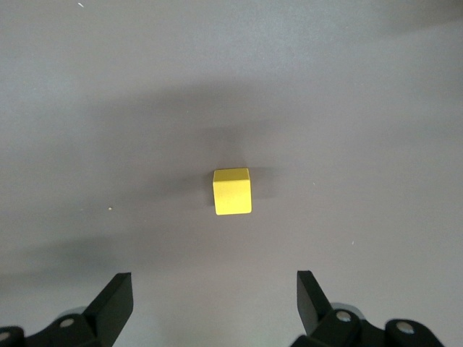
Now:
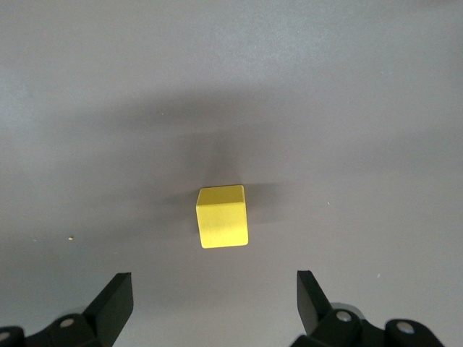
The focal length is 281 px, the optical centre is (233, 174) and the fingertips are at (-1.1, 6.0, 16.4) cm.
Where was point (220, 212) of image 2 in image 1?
[230, 187]
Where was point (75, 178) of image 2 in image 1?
[115, 158]
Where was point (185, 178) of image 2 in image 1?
[203, 160]
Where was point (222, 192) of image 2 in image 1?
[232, 172]
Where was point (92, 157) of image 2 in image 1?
[128, 140]
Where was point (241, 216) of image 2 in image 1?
[246, 191]
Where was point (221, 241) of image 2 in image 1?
[230, 210]
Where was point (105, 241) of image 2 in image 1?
[137, 210]
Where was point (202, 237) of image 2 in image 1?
[216, 206]
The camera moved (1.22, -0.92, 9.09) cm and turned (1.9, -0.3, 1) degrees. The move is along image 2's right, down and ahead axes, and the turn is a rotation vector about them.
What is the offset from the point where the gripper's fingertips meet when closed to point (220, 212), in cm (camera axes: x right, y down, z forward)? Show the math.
Match in image 1: (230, 187)
Lens distortion: small
With the camera's turn undone = (230, 187) rotated by (-1.9, 0.3, -1) degrees = (232, 196)
Shift in y = 196 - 212 = -16 px
Pixels from centre = 196 - 174 = 22 px
Depth = (focal length · move down - pixels from centre · move ahead) / shift = (281 · (-0.92) - 22 · 9.09) / (-16) = (-258.52 - 199.98) / (-16) = -458.5 / (-16) = 28.7 cm
Right of the camera = (x - centre x) · depth / focal length = (220 - 233) · 28.7 / 281 = -1.3 cm
Down from the camera = (y - centre y) · depth / focal length = (212 - 174) · 28.7 / 281 = 3.9 cm
From the fingertips = (right, down, depth) - fingertips = (-1.3, 3.9, 28.7) - (-1.1, 6.0, 16.4) = (-0.2, -2.1, 12.3) cm
If I closed now, would that point be between the fingertips? no
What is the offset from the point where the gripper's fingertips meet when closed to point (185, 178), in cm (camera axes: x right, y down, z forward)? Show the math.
Match in image 1: (203, 160)
Lens distortion: small
With the camera's turn undone = (203, 160) rotated by (-1.9, 0.3, -1) degrees = (204, 170)
Shift in x = 204 - 185 = 19 px
Pixels from centre = 204 - 233 = -29 px
Depth = (focal length · move right - pixels from centre · move ahead) / shift = (281 · 1.22 - (-29) · 9.09) / 19 = (342.82 - (-263.61)) / 19 = 606.43 / 19 = 31.9 cm
Right of the camera = (x - centre x) · depth / focal length = (185 - 233) · 31.9 / 281 = -5.4 cm
Down from the camera = (y - centre y) · depth / focal length = (178 - 174) · 31.9 / 281 = 0.5 cm
From the fingertips = (right, down, depth) - fingertips = (-5.4, 0.5, 31.9) - (-1.1, 6.0, 16.4) = (-4.3, -5.5, 15.5) cm
If I closed now, would that point be between the fingertips? no
